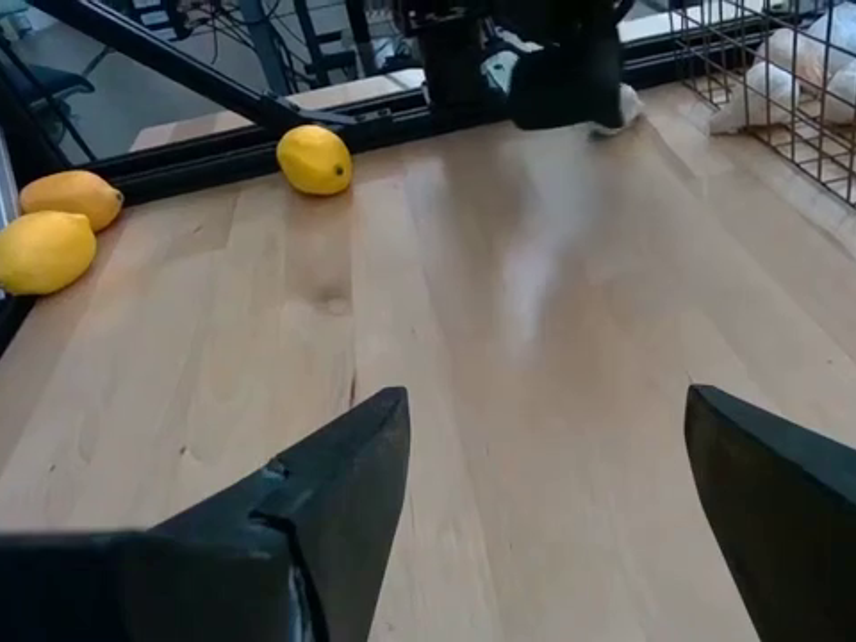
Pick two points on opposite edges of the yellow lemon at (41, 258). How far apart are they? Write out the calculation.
Physical span ~ 5.7 cm
Edges: (41, 213), (41, 293)
Span in pixels = 293 - 213 = 80 px
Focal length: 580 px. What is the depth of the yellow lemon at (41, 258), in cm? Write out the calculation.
Depth = focal length * physical span / span in pixels = 580 * 5.7 / 80 = 41.3 cm
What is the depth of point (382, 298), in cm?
35.6
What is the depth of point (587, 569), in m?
0.22
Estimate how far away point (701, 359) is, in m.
0.28
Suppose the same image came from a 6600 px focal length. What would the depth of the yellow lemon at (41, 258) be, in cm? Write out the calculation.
Depth = focal length * physical span / span in pixels = 6600 * 5.7 / 80 = 470.2 cm
